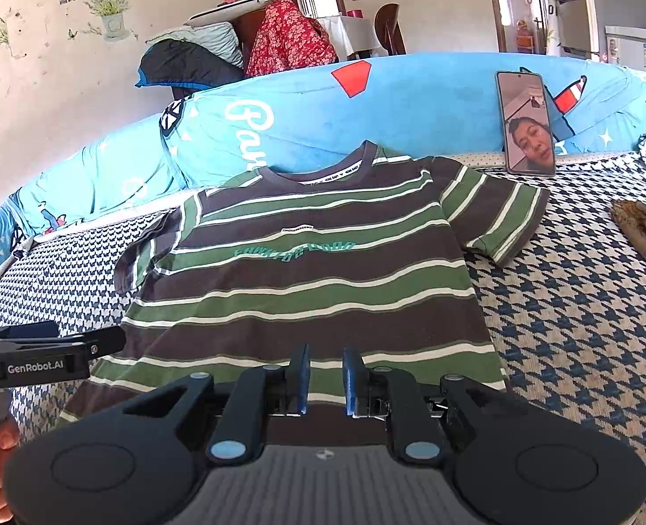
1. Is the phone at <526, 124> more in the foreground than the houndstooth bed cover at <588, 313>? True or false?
false
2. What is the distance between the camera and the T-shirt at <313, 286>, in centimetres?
30.4 centimetres
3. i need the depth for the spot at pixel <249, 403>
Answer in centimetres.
7.2 centimetres
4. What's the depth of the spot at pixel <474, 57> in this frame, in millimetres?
393 millimetres
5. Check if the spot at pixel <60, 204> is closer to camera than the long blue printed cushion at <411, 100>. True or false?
false
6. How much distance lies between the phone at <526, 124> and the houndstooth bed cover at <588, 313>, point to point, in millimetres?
304 millimetres
